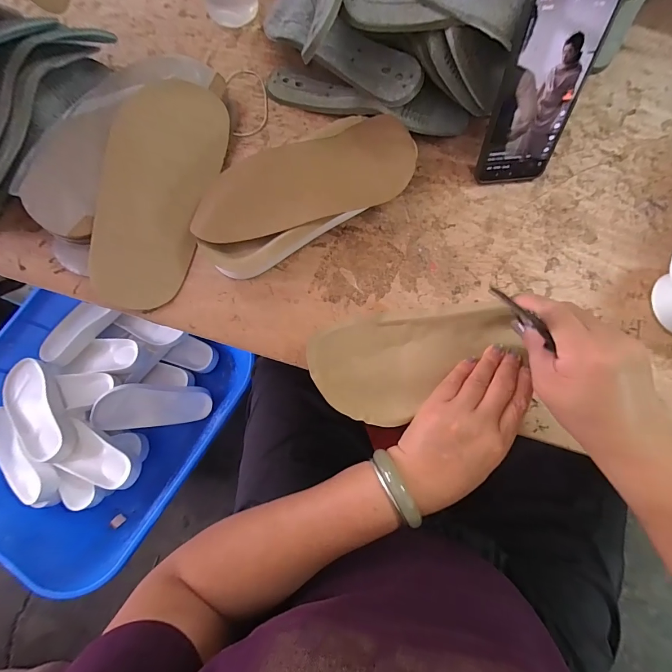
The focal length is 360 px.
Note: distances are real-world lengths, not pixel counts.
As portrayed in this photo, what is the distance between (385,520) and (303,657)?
0.411ft

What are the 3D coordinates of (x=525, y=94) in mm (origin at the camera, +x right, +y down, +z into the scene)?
(179, -227, 336)

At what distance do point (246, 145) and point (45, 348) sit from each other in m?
0.726

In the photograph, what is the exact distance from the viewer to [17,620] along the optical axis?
928 mm

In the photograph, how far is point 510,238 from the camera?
1.294 ft

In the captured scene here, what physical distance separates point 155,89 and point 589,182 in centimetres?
49.5

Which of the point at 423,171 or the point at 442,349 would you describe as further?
the point at 423,171

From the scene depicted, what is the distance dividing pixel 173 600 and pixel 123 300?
26.9 cm

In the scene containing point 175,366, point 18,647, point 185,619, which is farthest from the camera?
point 18,647

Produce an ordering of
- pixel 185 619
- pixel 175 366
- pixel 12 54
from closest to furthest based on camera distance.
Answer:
pixel 185 619 → pixel 12 54 → pixel 175 366

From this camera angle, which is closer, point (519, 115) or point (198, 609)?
point (198, 609)

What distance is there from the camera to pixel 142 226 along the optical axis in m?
0.371

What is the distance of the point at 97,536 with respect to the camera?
774 millimetres

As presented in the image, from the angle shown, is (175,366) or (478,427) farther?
(175,366)

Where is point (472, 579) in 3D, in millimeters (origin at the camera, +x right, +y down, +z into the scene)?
(134, 238, 348)

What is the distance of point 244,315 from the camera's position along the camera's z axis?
1.222 feet

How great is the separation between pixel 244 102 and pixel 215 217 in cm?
17.7

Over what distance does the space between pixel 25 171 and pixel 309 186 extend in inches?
11.15

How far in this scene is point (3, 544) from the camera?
672 mm

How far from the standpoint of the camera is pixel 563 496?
0.481m

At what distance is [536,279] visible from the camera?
384 millimetres

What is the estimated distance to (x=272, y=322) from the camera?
37.2 centimetres

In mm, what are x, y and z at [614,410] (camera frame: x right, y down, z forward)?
(195, 52, 250)
